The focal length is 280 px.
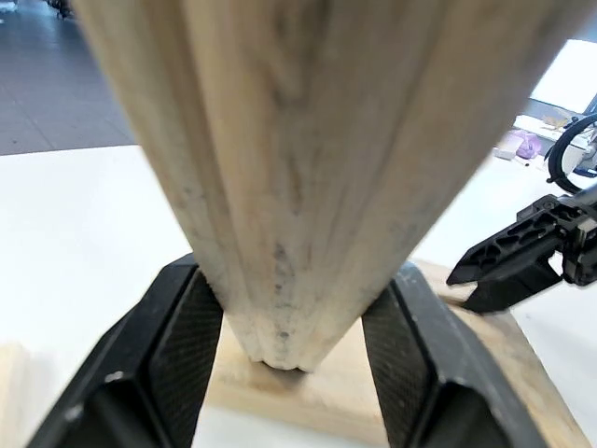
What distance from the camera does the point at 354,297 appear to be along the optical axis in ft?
0.22

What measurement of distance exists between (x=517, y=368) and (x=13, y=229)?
38.1 centimetres

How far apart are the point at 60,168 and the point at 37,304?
0.573ft

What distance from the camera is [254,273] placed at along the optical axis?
0.198ft

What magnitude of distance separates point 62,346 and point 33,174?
7.89 inches

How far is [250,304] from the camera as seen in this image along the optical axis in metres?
0.07

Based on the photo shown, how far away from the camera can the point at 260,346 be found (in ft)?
0.33

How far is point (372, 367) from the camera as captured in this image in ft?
0.24

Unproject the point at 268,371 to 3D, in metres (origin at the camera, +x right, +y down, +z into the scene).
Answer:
(-0.013, 0.060, 0.128)

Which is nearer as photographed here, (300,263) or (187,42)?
(187,42)

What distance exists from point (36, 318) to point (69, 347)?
0.099ft

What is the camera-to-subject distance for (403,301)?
0.199ft

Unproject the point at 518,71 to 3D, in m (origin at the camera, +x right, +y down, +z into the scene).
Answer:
(0.025, -0.019, 0.032)

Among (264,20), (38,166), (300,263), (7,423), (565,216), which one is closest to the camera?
(264,20)

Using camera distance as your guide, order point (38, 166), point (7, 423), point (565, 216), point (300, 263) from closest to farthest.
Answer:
point (300, 263) < point (7, 423) < point (565, 216) < point (38, 166)

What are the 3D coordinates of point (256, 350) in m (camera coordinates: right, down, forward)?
(-0.015, 0.042, 0.105)

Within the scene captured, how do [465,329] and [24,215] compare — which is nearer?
[465,329]

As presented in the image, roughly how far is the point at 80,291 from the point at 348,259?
20.2 centimetres

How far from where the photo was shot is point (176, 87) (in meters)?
0.04

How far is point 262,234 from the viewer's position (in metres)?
0.05

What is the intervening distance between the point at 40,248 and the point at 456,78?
0.27 meters

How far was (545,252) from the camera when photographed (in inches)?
8.04
